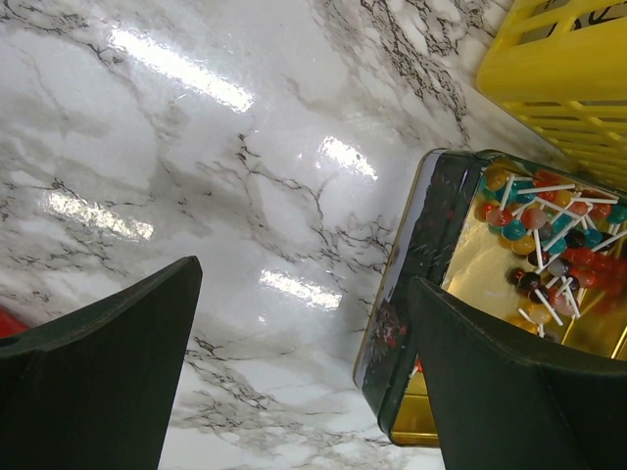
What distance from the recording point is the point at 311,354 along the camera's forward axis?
249 mm

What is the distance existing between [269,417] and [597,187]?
0.247 m

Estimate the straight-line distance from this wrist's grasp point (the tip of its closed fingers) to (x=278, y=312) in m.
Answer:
0.091

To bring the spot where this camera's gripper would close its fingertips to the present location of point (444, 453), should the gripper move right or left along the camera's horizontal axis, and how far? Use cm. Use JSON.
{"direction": "right", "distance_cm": 4.5}

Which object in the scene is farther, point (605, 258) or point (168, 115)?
point (605, 258)

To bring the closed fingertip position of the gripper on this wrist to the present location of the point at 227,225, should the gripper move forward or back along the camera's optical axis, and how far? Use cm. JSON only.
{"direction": "forward", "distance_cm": 6.3}

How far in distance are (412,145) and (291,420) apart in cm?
19.6

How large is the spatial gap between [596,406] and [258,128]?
184mm

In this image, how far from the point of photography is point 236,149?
0.663ft

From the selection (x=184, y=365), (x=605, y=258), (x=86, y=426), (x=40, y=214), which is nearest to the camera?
(x=86, y=426)

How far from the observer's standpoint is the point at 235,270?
220 millimetres

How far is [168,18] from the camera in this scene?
178 millimetres

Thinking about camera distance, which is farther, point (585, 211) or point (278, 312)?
point (585, 211)

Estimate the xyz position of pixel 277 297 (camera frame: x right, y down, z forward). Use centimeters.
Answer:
(-2.3, 3.5, 23.1)

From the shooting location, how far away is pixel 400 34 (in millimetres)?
208

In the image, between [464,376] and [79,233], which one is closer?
[464,376]

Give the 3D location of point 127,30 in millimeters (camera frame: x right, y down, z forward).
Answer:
(-87, -96, 175)

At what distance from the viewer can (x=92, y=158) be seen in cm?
18.6

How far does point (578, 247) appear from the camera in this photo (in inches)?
10.41

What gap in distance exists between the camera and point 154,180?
196 millimetres

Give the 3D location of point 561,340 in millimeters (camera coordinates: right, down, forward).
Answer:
(195, 80, 300)

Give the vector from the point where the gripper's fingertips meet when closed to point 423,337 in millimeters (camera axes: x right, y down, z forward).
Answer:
(43, 15, -17)

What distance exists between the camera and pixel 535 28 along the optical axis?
0.182m

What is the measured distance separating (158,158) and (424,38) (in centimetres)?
15.8

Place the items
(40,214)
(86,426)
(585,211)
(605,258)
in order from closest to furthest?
(86,426) → (40,214) → (585,211) → (605,258)

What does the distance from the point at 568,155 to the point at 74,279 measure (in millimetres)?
302

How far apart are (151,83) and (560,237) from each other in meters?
0.259
